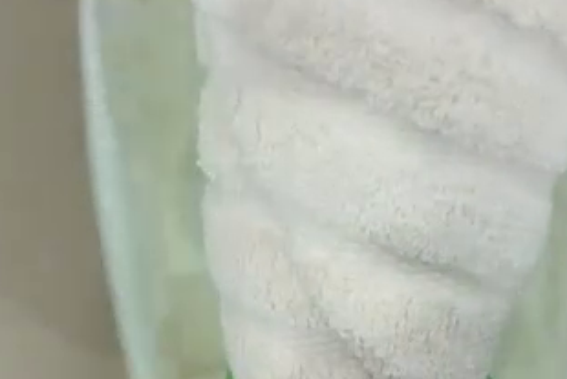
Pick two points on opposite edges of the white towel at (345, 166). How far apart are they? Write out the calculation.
True size ≈ 5.9 cm
Edges: (200, 138), (548, 207)
Apparent size = √((548 - 200)² + (207 - 138)²) = 355 px
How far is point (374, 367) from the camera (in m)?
0.103
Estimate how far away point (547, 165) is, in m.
0.104
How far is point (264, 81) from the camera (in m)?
0.098
